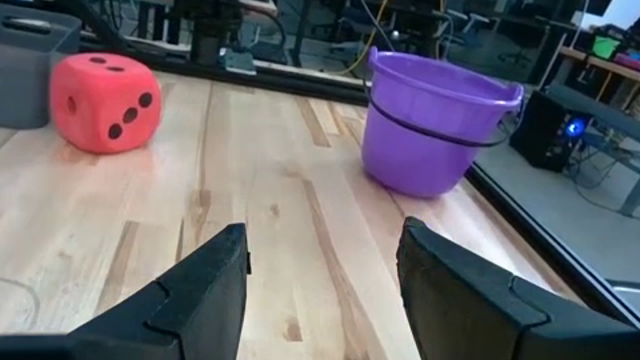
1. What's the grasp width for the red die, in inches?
Approximately 4.1 in
